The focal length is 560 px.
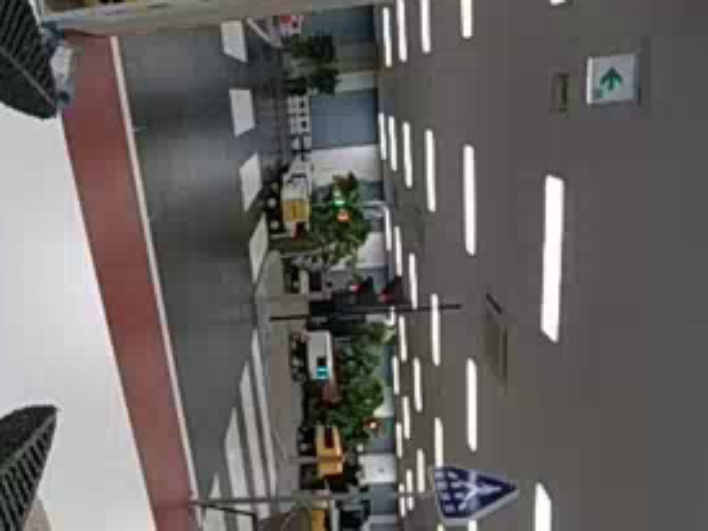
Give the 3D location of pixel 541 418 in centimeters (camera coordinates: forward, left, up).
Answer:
(496.6, -156.5, -129.9)

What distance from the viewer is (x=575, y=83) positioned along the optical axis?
3.897 metres

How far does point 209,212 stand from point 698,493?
12.292 ft

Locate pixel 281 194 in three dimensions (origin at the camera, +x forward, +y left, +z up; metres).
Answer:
(8.418, 1.118, 1.077)

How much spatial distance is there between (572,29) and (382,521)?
23.765 ft

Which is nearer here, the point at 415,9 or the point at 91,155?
the point at 91,155

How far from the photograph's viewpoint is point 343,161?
8.680 m

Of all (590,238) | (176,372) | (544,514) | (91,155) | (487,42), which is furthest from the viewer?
(487,42)

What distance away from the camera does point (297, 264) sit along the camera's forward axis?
8.371 meters

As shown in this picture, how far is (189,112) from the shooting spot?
14.149 feet

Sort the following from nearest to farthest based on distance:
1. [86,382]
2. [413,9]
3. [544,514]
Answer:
[86,382] → [544,514] → [413,9]

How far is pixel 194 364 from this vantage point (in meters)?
3.840

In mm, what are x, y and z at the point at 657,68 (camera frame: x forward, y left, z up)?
(3014, -1519, 999)

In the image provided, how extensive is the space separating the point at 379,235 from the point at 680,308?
5.862m

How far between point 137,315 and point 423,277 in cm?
610.9

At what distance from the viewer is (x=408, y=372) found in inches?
349.96

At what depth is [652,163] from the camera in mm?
3121

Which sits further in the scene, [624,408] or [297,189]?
[297,189]

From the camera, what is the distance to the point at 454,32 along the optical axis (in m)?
6.828

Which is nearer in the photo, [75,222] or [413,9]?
[75,222]

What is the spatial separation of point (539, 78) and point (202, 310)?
3.166m

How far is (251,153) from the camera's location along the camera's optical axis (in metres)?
7.224

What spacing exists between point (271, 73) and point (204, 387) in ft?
20.745
